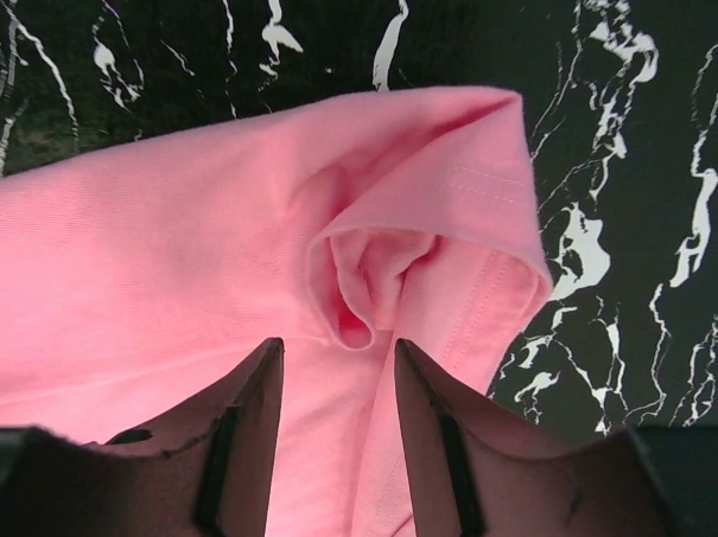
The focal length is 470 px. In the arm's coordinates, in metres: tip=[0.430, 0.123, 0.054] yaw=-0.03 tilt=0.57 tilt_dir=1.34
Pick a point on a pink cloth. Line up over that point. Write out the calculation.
Pink cloth: at (342, 225)
Spot straight below the gripper: (328, 314)
Offset right in the image ≈ 0.004 m
Offset up in the image ≈ 0.037 m
Image right, in the arm's axes = (cos(yaw), sin(yaw)) = (cos(-0.03), sin(-0.03)) = (1.000, -0.030)
Image up, in the arm's axes = (-sin(yaw), cos(yaw)) = (0.030, 1.000)
Move = offset right × image right + offset up × image up = 0.004 × (1.000, -0.030) + 0.037 × (0.030, 1.000) = (0.005, 0.037) m
New position = tip + move = (0.430, 0.123) + (0.005, 0.037) = (0.435, 0.160) m
Distance to move = √(0.005² + 0.037²) = 0.037 m
Lined up before moving (within 0.02 m)? 0.037 ≥ 0.02, so no
